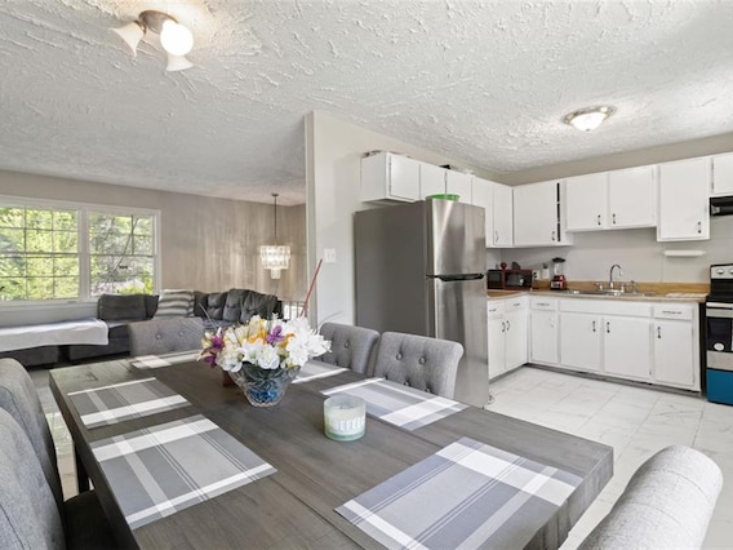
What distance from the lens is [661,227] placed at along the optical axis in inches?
149

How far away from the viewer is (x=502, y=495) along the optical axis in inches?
32.3

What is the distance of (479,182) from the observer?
4223mm

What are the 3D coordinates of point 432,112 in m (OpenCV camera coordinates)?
(0.52, -1.26, 3.05)

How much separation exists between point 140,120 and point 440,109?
7.89 ft

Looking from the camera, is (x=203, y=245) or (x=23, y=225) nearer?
(x=23, y=225)

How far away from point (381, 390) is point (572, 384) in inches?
124

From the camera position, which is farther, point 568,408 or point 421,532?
point 568,408

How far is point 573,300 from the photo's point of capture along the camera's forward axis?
13.3 feet

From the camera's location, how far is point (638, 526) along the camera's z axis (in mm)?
479

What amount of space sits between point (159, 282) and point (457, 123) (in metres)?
5.00

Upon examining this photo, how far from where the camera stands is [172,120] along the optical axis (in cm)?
318

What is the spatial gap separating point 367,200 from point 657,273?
10.3 feet

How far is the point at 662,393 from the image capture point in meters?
3.59

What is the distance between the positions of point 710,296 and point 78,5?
15.8ft

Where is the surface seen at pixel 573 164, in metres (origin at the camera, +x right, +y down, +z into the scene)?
(2.41, -1.28, 4.57)

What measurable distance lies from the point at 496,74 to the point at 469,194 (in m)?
1.69

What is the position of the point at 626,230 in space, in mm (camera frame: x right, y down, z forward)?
(2792, -479, 4226)

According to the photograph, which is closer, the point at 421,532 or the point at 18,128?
the point at 421,532

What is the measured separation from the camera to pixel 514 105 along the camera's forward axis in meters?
2.94

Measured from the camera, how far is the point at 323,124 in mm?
3087

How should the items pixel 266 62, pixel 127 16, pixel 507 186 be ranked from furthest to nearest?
pixel 507 186
pixel 266 62
pixel 127 16

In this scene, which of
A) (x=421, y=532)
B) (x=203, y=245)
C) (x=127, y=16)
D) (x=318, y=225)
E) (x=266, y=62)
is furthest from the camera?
(x=203, y=245)
